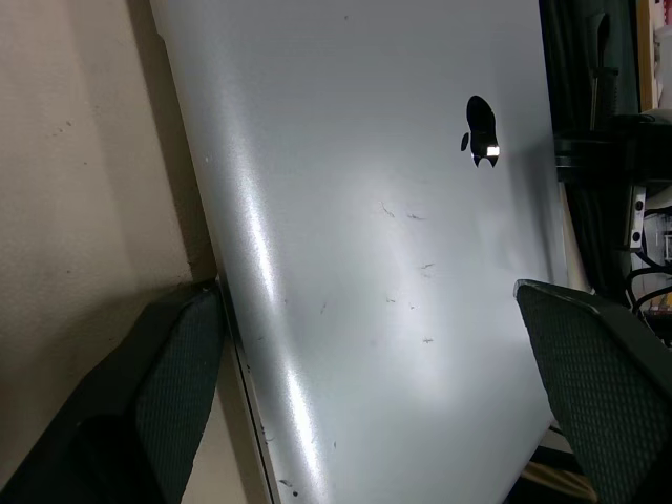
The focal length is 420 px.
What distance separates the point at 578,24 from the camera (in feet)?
0.950

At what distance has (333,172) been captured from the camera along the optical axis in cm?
10.1

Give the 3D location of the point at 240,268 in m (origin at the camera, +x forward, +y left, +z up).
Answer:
(0.091, 0.021, -0.004)

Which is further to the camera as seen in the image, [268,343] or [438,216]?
[438,216]

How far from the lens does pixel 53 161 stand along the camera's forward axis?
8.3cm

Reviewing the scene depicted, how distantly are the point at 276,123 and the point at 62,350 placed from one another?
64 mm

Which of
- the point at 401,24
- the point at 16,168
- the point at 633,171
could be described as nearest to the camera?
the point at 16,168

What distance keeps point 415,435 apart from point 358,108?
94 millimetres

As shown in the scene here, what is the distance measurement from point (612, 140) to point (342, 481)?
249mm

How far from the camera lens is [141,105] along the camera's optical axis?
0.096m

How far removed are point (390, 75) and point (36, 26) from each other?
84mm

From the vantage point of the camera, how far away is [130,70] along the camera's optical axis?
0.095 metres

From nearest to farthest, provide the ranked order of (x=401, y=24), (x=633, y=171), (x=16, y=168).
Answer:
(x=16, y=168), (x=401, y=24), (x=633, y=171)

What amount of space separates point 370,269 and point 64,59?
83mm

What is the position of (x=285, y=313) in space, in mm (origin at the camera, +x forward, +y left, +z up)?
(95, 12, -14)

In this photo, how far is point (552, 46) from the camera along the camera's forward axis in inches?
11.36

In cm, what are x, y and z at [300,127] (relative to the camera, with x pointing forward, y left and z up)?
(9.4, 0.8, 2.8)

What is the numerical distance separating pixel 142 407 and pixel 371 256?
2.62 inches

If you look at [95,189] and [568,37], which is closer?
[95,189]

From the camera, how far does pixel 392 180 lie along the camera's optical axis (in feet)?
0.385

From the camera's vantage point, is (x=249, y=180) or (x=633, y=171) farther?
(x=633, y=171)

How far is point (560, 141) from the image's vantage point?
9.72 inches

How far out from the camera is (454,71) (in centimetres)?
14.3
